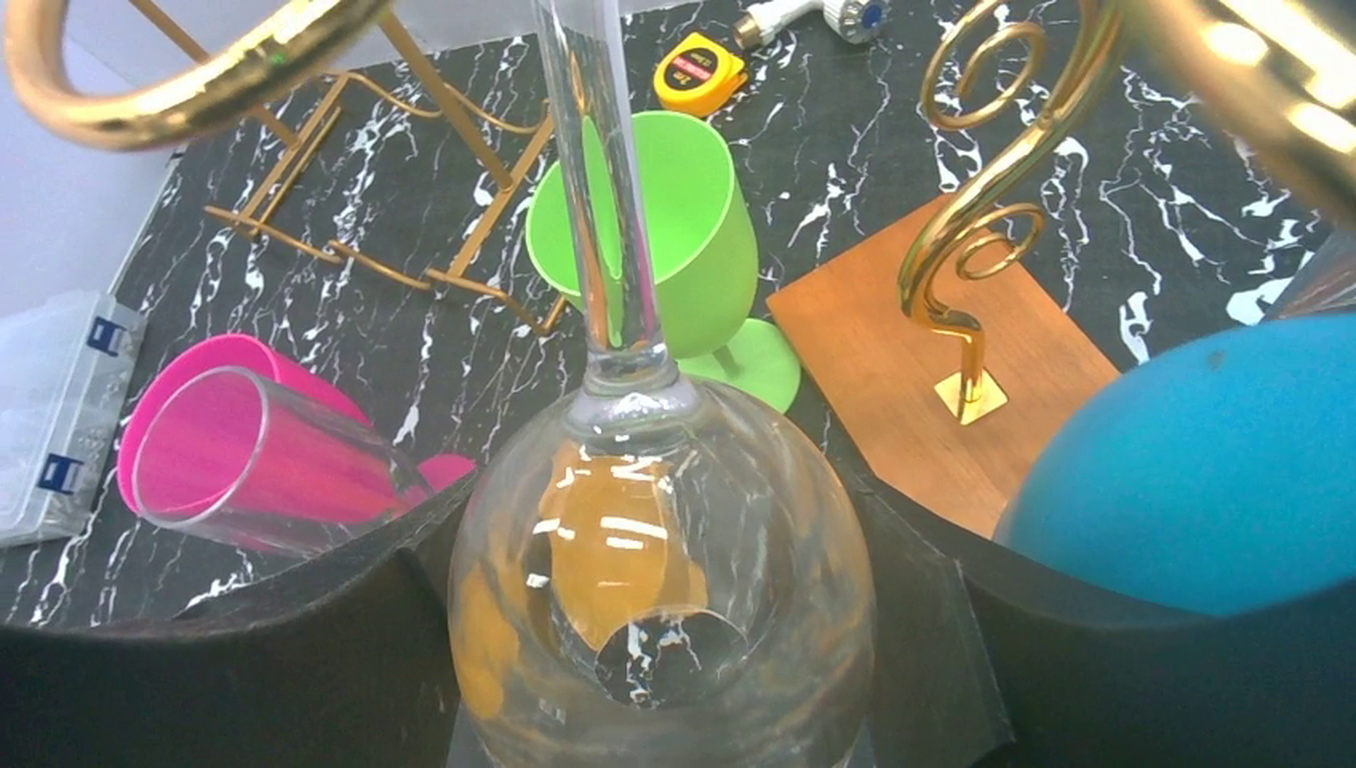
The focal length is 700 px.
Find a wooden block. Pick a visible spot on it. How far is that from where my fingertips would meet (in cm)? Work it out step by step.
Where the fingertips would meet: at (670, 480), depth ≈ 14.9 cm
Wooden block: at (878, 360), depth ≈ 35.7 cm
Ahead = object depth − fingertip depth = 35.7 − 14.9 = 20.8 cm
Right of the fingertips ≈ 10.4 cm
Down from the fingertips ≈ -3.5 cm
Straight-line distance = √(ahead² + right² + down²) = √(20.8² + 10.4² + (-3.5)²) = 23.5 cm
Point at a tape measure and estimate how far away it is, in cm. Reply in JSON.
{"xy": [699, 76], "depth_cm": 48.0}
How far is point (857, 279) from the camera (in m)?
0.38
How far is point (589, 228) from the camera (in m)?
0.08
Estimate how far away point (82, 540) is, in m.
0.52
